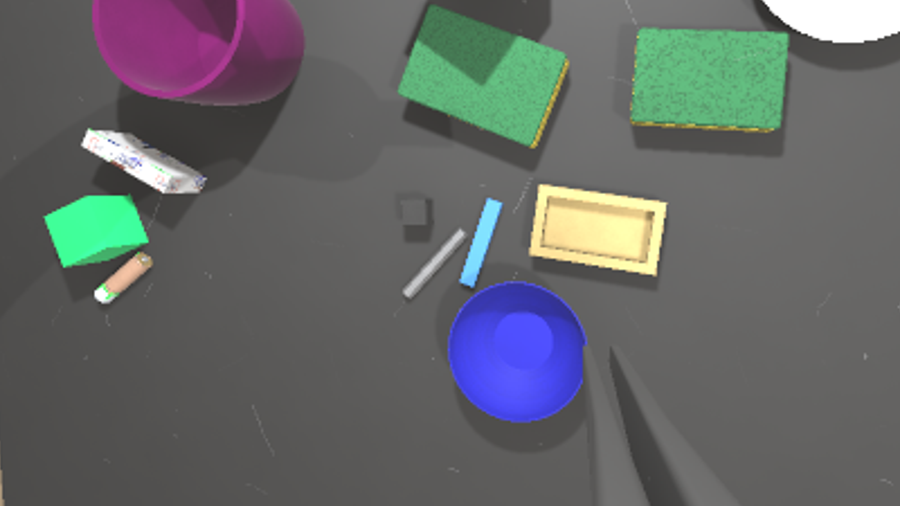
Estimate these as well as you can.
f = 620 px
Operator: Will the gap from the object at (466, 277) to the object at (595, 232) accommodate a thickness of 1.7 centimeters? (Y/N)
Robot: Y
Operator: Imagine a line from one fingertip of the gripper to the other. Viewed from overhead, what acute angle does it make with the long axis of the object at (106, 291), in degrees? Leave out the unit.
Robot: 37
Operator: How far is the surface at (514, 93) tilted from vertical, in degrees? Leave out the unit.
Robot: 90
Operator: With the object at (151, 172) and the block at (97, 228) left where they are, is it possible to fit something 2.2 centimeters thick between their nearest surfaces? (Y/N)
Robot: Y
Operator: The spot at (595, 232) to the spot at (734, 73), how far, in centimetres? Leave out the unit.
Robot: 14.0
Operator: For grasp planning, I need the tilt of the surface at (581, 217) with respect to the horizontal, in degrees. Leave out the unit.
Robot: 0
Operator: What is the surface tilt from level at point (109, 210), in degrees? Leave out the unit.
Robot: 90
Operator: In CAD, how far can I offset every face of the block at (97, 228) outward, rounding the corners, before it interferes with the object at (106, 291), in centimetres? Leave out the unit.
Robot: 0.6
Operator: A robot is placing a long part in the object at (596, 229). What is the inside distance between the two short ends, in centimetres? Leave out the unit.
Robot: 7.4
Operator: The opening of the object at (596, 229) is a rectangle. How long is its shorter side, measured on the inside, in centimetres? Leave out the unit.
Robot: 3.6
